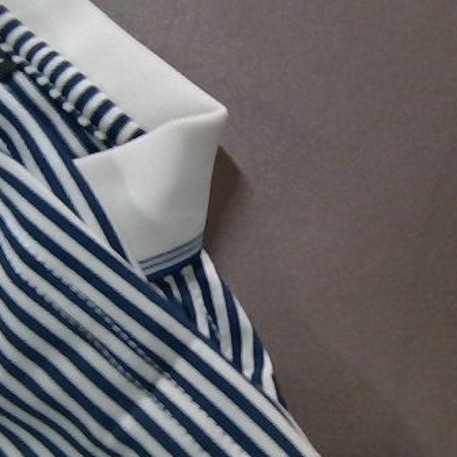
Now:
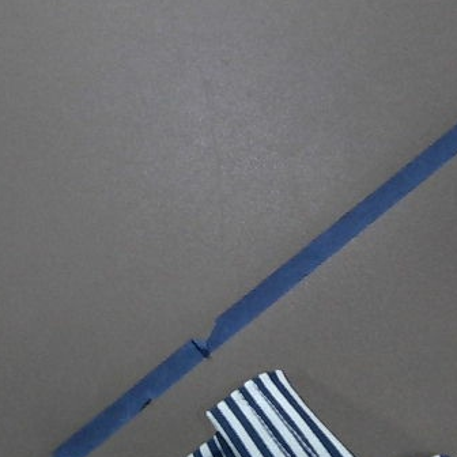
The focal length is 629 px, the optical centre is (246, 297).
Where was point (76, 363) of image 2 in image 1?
out of view
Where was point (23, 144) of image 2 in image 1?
out of view
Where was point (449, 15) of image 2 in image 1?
out of view
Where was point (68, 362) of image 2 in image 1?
out of view
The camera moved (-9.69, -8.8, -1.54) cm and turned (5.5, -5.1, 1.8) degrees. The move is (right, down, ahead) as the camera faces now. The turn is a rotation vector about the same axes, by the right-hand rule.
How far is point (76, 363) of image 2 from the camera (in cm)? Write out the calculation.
In image 1: out of view, so can't triangulate
Depth by eye ≈ 25.0 cm
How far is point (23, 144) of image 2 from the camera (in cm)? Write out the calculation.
In image 1: out of view, so can't triangulate
Depth by eye ≈ 29.2 cm
